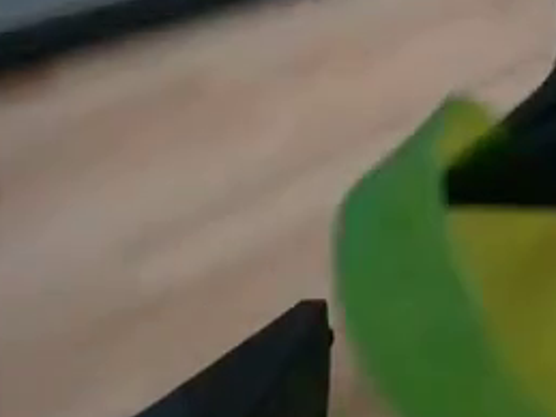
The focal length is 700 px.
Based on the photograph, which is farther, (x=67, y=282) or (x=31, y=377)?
(x=67, y=282)

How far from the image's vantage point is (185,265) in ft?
1.235

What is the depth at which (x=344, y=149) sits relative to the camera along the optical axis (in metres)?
0.443

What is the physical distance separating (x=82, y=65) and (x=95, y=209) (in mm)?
99

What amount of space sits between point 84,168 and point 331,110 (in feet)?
0.510

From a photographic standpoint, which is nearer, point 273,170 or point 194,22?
point 273,170

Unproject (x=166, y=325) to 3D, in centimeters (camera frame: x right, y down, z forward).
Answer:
(-5.2, 5.7, 35.7)

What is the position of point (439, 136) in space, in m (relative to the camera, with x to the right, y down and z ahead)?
(0.054, -0.024, 0.228)

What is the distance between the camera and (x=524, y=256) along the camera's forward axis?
0.851 ft

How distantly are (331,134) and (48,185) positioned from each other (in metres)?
0.166

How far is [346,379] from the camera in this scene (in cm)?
35.8

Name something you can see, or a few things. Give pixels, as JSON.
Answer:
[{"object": "green bowl", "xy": [458, 310]}]

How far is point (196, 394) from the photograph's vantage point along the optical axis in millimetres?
76

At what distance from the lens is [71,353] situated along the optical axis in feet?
1.117

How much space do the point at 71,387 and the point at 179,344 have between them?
50 millimetres

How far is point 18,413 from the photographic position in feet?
1.057

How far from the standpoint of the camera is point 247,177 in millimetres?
416

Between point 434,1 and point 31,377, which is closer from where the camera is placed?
point 31,377
